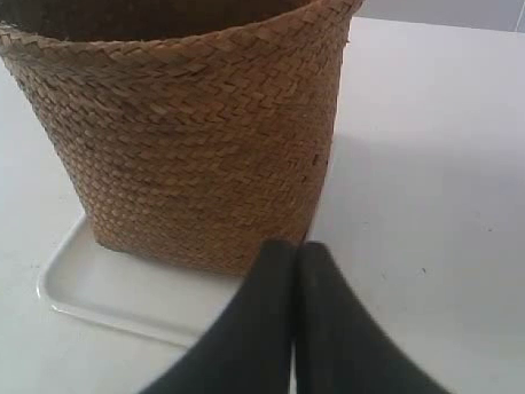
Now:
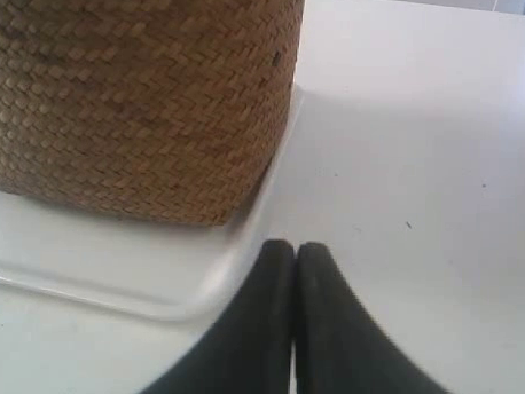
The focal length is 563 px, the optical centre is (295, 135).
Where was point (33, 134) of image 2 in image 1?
[137, 225]
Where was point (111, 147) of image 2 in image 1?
[194, 234]
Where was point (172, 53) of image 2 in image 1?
[238, 177]
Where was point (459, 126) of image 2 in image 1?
[474, 168]
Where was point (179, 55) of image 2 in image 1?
[243, 178]
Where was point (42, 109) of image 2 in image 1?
[145, 211]
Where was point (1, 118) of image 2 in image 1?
[113, 213]
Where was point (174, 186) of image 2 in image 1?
[240, 256]
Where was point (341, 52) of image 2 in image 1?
[372, 89]
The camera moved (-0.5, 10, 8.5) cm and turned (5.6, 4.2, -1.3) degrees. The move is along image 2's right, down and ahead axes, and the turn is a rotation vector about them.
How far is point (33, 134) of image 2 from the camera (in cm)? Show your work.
Match in image 1: (137, 225)
Lens distortion: small
Without the rotation = (137, 225) rotated by (-5.6, -4.2, 1.3) degrees = (85, 281)
Parallax in y = 281 - 134 = 147 px
Pixels from centre = 281 - 135 = 146 px
Depth = (focal length * move down - pixels from centre * move ahead) / parallax = (563 * 10 - 146 * 8.5) / 147 = (5630 - 1241) / 147 = 4389 / 147 = 29.9 cm
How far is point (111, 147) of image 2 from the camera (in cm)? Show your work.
Match in image 1: (194, 234)
Lens distortion: small
Without the rotation = (194, 234) rotated by (-5.6, -4.2, 1.3) degrees = (145, 291)
Parallax in y = 291 - 147 = 144 px
Pixels from centre = 291 - 135 = 156 px
Depth = (focal length * move down - pixels from centre * move ahead) / parallax = (563 * 10 - 156 * 8.5) / 144 = (5630 - 1326) / 144 = 4304 / 144 = 29.9 cm
